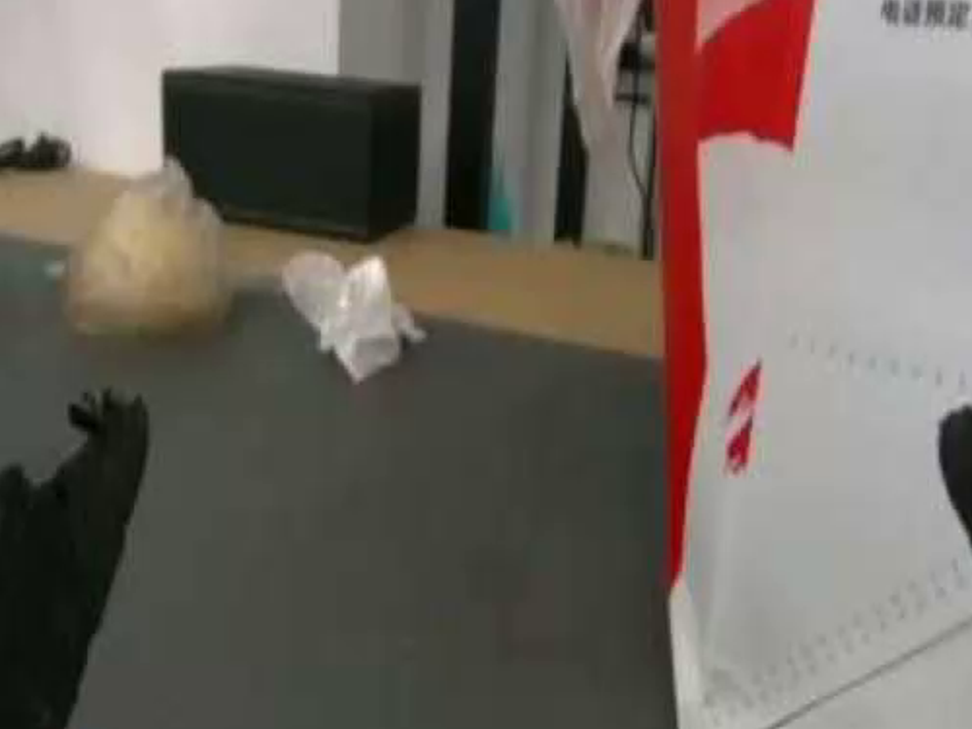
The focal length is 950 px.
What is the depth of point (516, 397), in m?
0.521
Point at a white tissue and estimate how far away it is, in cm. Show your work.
Position in the image: (354, 312)
Edges: (313, 327), (388, 283)
Size in the image = sqrt((388 - 313)^2 + (327 - 283)^2) = 87 px
Physical size: about 4.7 cm
Depth = focal length * physical size / size in the image = 950 * 4.7 / 87 = 51.3 cm
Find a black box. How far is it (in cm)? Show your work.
Position in the image: (302, 152)
Edges: (165, 139), (416, 165)
Size in the image = sqrt((416 - 165)^2 + (165 - 139)^2) = 252 px
Physical size: about 22.6 cm
Depth = focal length * physical size / size in the image = 950 * 22.6 / 252 = 85.2 cm
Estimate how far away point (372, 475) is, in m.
0.428
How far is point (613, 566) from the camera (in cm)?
37.6
